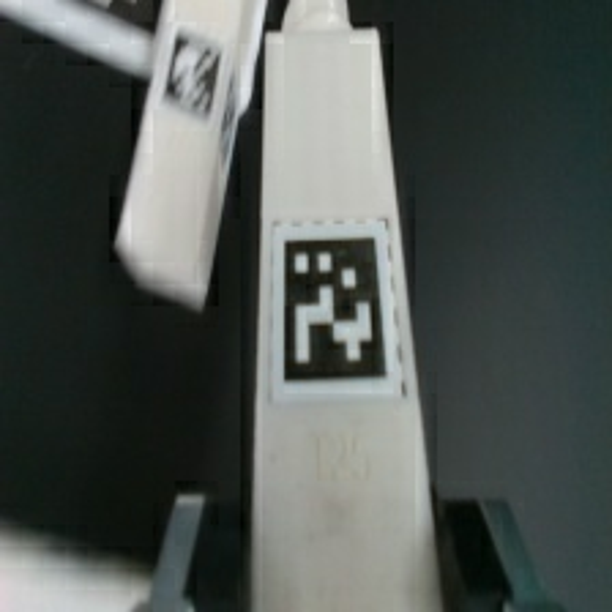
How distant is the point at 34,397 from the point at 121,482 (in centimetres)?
4.1

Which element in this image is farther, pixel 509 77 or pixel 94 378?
pixel 509 77

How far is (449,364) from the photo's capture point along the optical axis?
0.644 ft

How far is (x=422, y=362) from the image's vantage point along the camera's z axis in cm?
19.5

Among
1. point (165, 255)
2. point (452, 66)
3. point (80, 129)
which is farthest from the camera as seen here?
point (452, 66)

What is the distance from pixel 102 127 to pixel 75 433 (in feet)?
0.261

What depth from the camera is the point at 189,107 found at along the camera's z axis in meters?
0.180

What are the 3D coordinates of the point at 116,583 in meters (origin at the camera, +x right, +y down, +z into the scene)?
(-0.074, 0.061, 0.166)

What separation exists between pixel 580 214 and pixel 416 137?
8.6 centimetres

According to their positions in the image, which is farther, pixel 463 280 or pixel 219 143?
pixel 463 280

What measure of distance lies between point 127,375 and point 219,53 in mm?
86

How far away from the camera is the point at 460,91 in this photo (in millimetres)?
224

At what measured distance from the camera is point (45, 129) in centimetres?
19.8

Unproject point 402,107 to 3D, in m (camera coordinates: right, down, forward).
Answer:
(0.047, -0.055, 0.219)

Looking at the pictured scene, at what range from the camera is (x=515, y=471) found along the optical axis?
0.190 metres

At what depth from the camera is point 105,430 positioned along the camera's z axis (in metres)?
0.176

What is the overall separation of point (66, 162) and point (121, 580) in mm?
107

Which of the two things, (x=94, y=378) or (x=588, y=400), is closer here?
(x=94, y=378)

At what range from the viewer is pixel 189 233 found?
17.2cm

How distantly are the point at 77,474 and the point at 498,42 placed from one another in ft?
0.767

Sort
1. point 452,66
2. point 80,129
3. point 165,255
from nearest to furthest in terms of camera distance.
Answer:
1. point 165,255
2. point 80,129
3. point 452,66

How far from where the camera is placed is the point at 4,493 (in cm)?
16.8

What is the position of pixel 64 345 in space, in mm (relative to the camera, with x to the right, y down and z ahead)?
(-103, 10, 181)
